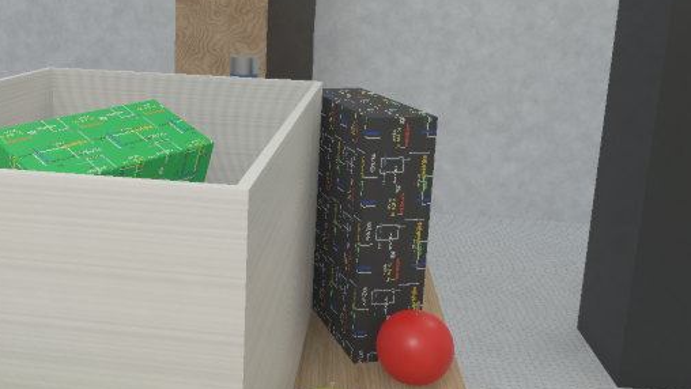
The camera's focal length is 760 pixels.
foreground pick, the spot at [388, 182] vs the spot at [684, 332]	the spot at [388, 182]
foreground pick, the spot at [531, 348] vs the spot at [422, 340]	the spot at [422, 340]
foreground pick, the box at [370, 214] vs the spot at [263, 52]	the box at [370, 214]
true distance the box at [370, 214] to the spot at [531, 348]	186 centimetres
sensor-to-spot at [218, 99] distance	68 centimetres
